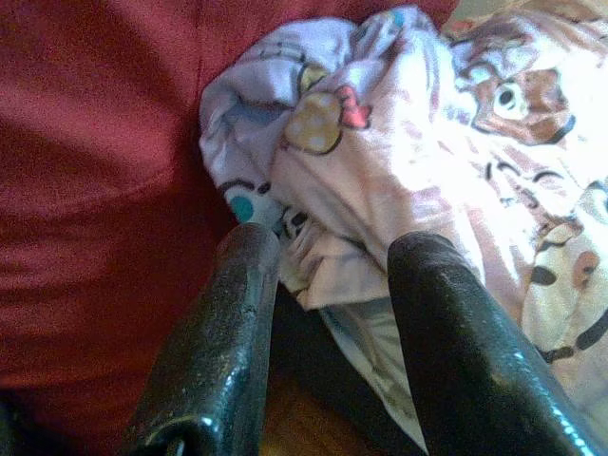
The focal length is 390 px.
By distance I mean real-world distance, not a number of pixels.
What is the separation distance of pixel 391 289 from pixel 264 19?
36.5 centimetres

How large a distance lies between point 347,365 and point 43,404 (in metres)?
0.36

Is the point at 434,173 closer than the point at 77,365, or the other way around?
the point at 434,173

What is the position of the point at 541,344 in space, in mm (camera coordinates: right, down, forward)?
(181, 89, 288)

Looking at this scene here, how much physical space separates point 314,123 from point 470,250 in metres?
0.17

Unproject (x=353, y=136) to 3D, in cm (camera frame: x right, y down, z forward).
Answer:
(4.2, -7.6, 32.0)

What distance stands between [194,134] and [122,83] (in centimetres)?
11.4

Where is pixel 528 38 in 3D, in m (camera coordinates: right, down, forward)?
(0.392, -0.327, 0.658)

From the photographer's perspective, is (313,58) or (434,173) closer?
(434,173)

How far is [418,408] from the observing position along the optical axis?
8.1 centimetres

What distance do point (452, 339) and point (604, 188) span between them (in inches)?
14.77

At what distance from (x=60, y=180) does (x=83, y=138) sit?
38mm

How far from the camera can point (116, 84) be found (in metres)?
0.28

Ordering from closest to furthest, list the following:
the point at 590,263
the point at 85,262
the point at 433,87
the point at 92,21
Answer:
the point at 92,21 → the point at 590,263 → the point at 85,262 → the point at 433,87

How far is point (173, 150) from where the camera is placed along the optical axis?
37.2cm

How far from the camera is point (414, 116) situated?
336 millimetres

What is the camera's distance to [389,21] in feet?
1.63

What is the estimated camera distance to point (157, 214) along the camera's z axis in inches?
15.60

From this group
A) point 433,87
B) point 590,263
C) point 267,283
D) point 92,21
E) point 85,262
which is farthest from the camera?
point 433,87

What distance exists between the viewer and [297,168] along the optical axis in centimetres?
34.3

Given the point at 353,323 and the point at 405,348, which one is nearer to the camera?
the point at 405,348

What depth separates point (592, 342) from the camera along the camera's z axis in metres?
0.27

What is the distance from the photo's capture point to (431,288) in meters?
0.08
